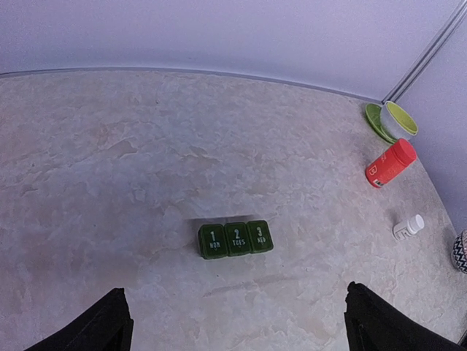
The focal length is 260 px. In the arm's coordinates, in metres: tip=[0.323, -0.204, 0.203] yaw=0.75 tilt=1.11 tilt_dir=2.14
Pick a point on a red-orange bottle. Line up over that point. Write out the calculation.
Red-orange bottle: at (398, 157)
Where the gripper would land: (176, 323)
Offset right in the image: about 0.358 m
Offset up in the image: about 0.250 m
Image right, in the arm's axes = (cos(yaw), sin(yaw)) = (cos(0.75), sin(0.75)) = (0.732, 0.682)
Image up, in the arm's axes = (-sin(yaw), cos(yaw)) = (-0.682, 0.732)
Move = offset right * image right + offset up * image up = 0.358 * (0.732, 0.682) + 0.250 * (-0.682, 0.732) = (0.092, 0.427) m
Target = tip + move = (0.323, -0.204) + (0.092, 0.427) = (0.415, 0.223) m
Distance to move = sqrt(0.092^2 + 0.427^2) = 0.437 m
Lined up already (within 0.02 m)? 0.437 >= 0.02, so no
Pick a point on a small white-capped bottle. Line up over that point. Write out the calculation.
Small white-capped bottle: at (407, 228)
Where the gripper would land: (176, 323)
Offset right in the image: about 0.390 m
Offset up in the image: about 0.133 m
Image right, in the arm's axes = (cos(yaw), sin(yaw)) = (cos(0.75), sin(0.75)) = (0.732, 0.682)
Image up, in the arm's axes = (-sin(yaw), cos(yaw)) = (-0.682, 0.732)
Move = offset right * image right + offset up * image up = 0.390 * (0.732, 0.682) + 0.133 * (-0.682, 0.732) = (0.195, 0.363) m
Target = tip + move = (0.323, -0.204) + (0.195, 0.363) = (0.518, 0.159) m
Distance to move = sqrt(0.195^2 + 0.363^2) = 0.412 m
Lined up already (within 0.02 m)? 0.412 >= 0.02, so no
